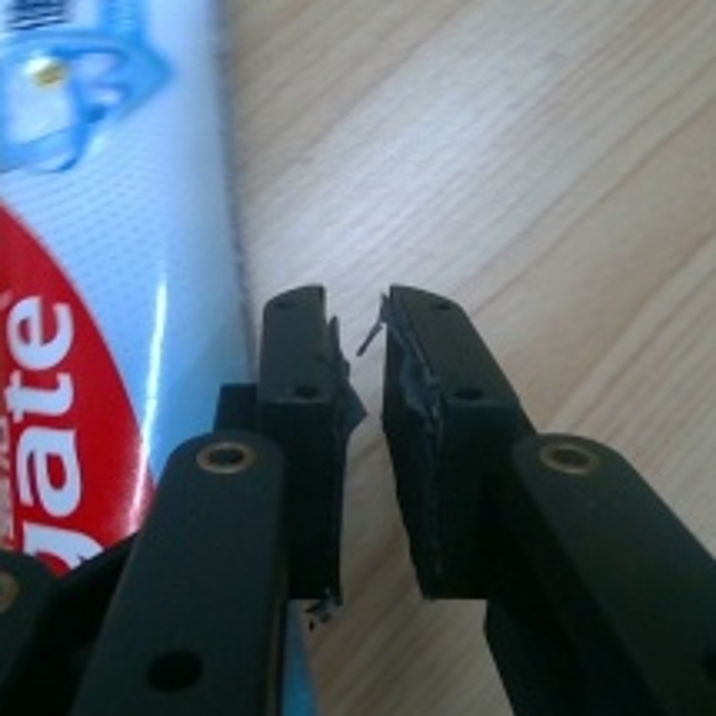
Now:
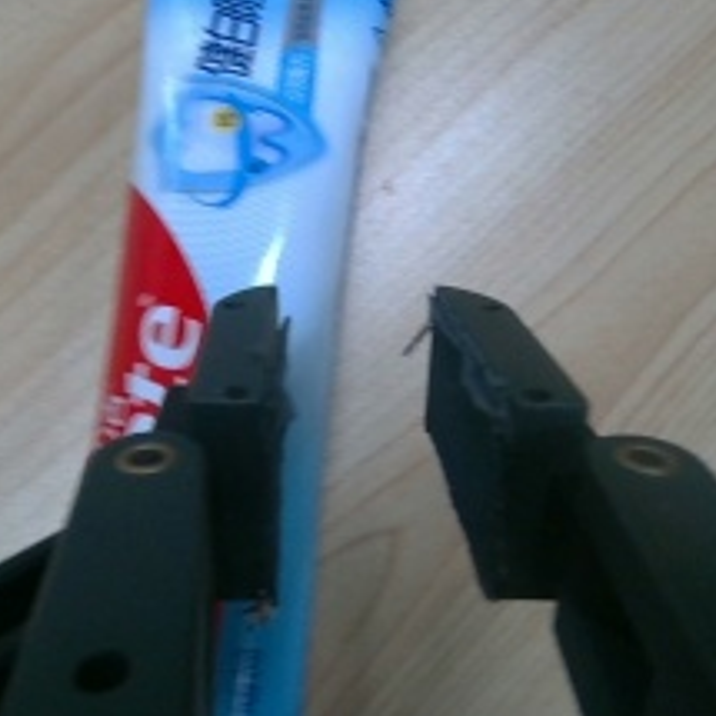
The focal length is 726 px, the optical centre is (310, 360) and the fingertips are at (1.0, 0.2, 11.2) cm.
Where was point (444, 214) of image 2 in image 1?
[371, 186]
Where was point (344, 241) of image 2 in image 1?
[230, 201]
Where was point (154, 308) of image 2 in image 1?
[17, 302]
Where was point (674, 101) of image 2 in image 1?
[636, 56]
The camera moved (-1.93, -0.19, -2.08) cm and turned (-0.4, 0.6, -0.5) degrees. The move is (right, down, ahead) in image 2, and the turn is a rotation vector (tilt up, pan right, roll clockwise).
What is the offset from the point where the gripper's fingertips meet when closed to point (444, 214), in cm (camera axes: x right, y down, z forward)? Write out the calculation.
In image 1: (371, 186)
Lens distortion: small
Corrected for the turn = (371, 186) rotated by (0.4, -0.6, 0.5) degrees = (365, 181)
Shift in x = 365 - 444 = -79 px
Pixels from centre = 365 - 310 = 55 px
Depth = (focal length × move right - pixels from centre × move ahead) / shift = (726 × (-1.93) - 55 × (-2.08)) / (-79) = (-1401.18 - (-114.4)) / (-79) = -1286.78 / (-79) = 16.3 cm
Right of the camera = (x - centre x) × depth / focal length = (444 - 310) × 16.3 / 726 = 3.0 cm
Down from the camera = (y - centre y) × depth / focal length = (214 - 360) × 16.3 / 726 = -3.3 cm
From the fingertips = (right, down, depth) - fingertips = (3.0, -3.3, 16.3) - (1.0, 0.2, 11.2) = (2.0, -3.5, 5.1) cm
Between the fingers? no
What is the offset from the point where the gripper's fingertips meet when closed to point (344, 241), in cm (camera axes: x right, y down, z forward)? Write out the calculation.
In image 1: (230, 201)
Lens distortion: small
Corrected for the turn = (230, 201) rotated by (0.4, -0.6, 0.5) degrees = (224, 195)
Shift in x = 224 - 344 = -120 px
Pixels from centre = 224 - 310 = -86 px
Depth = (focal length × move right - pixels from centre × move ahead) / shift = (726 × (-1.93) - (-86) × (-2.08)) / (-120) = (-1401.18 - 178.88) / (-120) = -1580.06 / (-120) = 13.2 cm
Right of the camera = (x - centre x) × depth / focal length = (344 - 310) × 13.2 / 726 = 0.6 cm
Down from the camera = (y - centre y) × depth / focal length = (241 - 360) × 13.2 / 726 = -2.2 cm
From the fingertips = (right, down, depth) - fingertips = (0.6, -2.2, 13.2) - (1.0, 0.2, 11.2) = (-0.4, -2.4, 2.0) cm
Between the fingers? no
